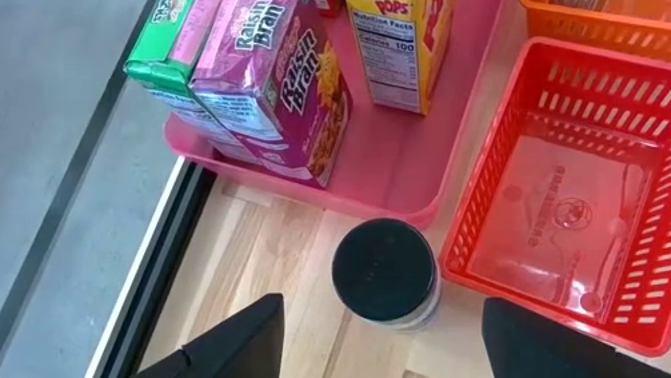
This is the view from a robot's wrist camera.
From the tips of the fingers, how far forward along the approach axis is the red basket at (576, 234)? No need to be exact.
~6 inches.
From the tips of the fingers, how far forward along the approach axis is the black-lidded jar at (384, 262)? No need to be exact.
~3 inches.
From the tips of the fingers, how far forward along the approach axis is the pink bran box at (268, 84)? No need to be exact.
~5 inches.
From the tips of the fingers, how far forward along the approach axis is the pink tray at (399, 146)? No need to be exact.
~9 inches.
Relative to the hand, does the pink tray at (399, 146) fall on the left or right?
Right.
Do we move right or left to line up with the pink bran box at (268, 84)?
Left.
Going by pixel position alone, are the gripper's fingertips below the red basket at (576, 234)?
Yes.
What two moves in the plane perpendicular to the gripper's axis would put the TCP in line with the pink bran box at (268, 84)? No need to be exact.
2 inches left, 2 inches up.
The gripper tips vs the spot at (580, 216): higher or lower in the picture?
Lower.
